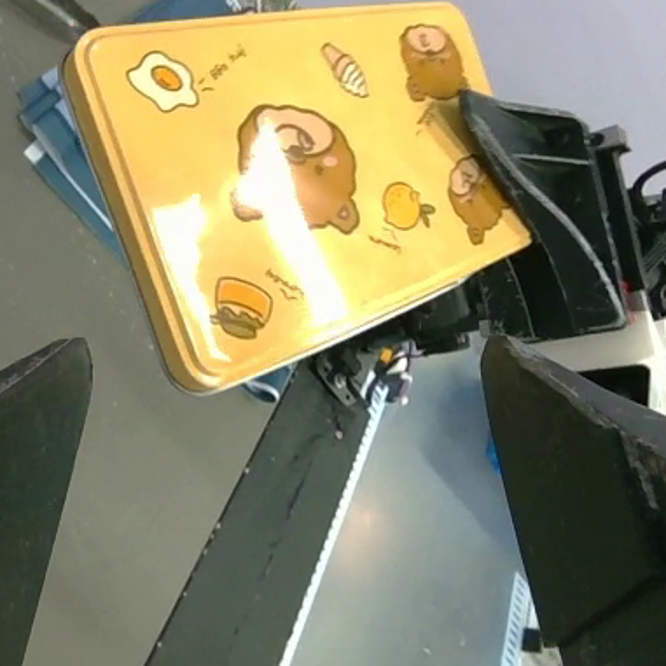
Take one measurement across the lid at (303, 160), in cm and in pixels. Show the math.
Real size ≈ 11.6 cm
Endpoints: (250, 14), (365, 326)
Size in the image = √((365 − 250)² + (326 − 14)²) = 333 px
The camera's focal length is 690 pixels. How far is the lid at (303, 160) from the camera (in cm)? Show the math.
Depth = focal length × real size ÷ size in the image = 690 × 11.6 ÷ 333 = 24.0 cm
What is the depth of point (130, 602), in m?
0.459
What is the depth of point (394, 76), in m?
0.271
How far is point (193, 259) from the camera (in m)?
0.205
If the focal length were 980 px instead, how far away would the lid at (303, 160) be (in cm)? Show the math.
Depth = focal length × real size ÷ size in the image = 980 × 11.6 ÷ 333 = 34.1 cm
